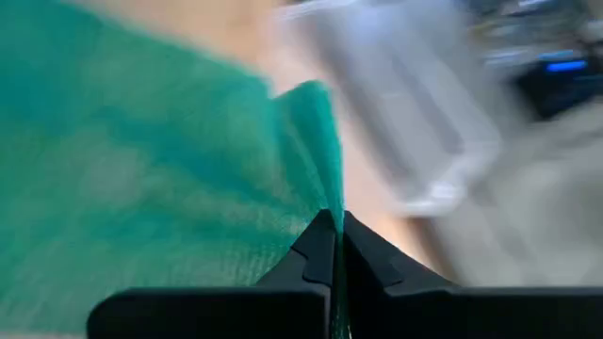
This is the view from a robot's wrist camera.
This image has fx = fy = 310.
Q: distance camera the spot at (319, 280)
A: The spot at (319, 280) sits about 6.2 centimeters away.
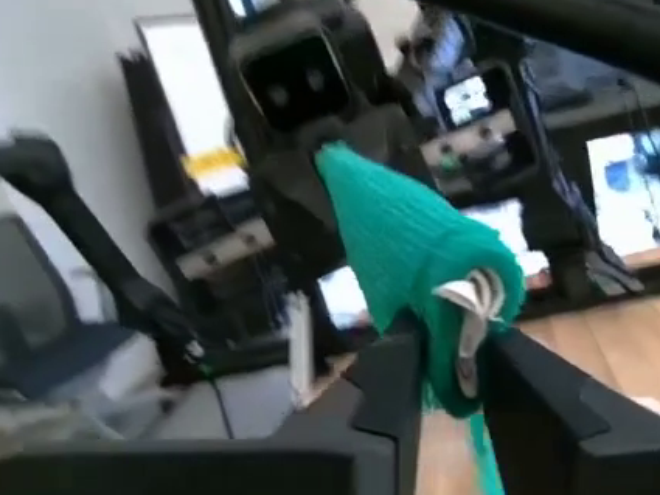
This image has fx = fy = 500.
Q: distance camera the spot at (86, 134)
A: The spot at (86, 134) sits about 282.5 centimeters away.
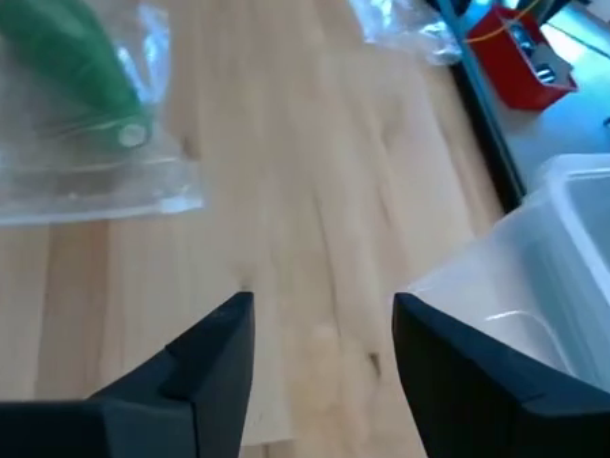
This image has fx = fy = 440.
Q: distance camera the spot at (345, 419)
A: The spot at (345, 419) sits about 27.1 centimeters away.
